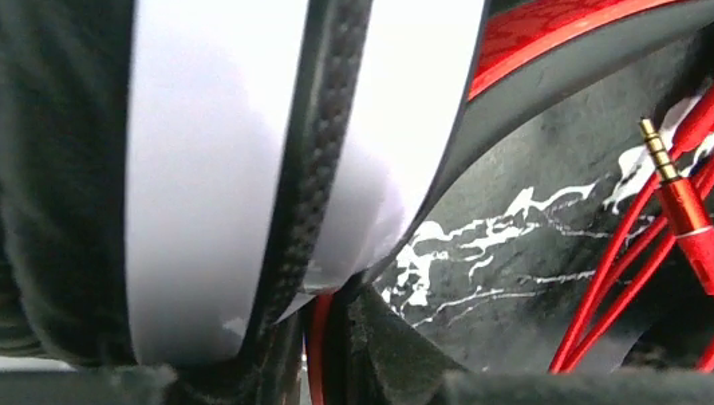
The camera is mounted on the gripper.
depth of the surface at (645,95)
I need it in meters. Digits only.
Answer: 0.158
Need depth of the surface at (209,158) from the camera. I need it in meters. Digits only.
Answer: 0.053
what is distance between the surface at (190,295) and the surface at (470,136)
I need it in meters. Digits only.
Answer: 0.063
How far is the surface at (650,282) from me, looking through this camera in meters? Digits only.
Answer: 0.191
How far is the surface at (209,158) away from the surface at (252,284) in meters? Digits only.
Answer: 0.018
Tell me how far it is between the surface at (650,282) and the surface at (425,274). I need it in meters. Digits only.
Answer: 0.076
